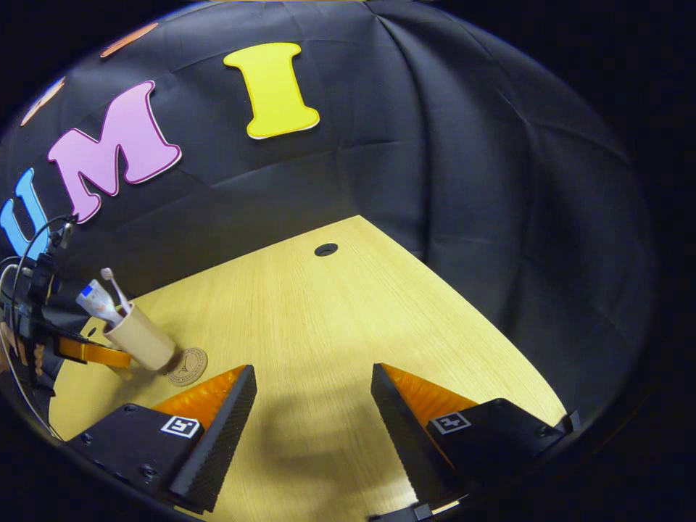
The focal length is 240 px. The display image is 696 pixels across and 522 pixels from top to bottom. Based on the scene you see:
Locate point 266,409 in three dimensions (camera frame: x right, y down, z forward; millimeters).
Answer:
(-81, 187, 198)

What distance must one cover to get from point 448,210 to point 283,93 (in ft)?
1.585

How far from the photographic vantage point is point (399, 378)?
12.1 centimetres

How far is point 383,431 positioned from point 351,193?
56.8 cm

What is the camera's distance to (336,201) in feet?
1.929

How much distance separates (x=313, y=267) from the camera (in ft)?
1.483

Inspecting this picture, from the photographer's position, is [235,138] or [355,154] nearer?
[235,138]

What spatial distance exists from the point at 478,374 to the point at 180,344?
17.63 inches

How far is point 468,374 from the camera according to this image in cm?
20.0

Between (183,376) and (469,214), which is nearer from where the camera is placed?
(183,376)

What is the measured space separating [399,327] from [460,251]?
0.368 metres

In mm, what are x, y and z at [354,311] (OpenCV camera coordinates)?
(11, 81, 326)

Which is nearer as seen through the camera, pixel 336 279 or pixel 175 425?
pixel 175 425

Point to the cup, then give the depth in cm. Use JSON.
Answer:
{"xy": [142, 339], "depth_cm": 20.3}

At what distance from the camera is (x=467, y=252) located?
1.763 feet

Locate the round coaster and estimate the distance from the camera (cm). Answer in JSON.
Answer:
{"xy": [188, 365], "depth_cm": 26.0}

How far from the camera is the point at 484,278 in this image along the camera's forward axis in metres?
0.534

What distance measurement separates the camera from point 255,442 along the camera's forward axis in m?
0.157

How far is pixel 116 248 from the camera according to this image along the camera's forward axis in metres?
0.386
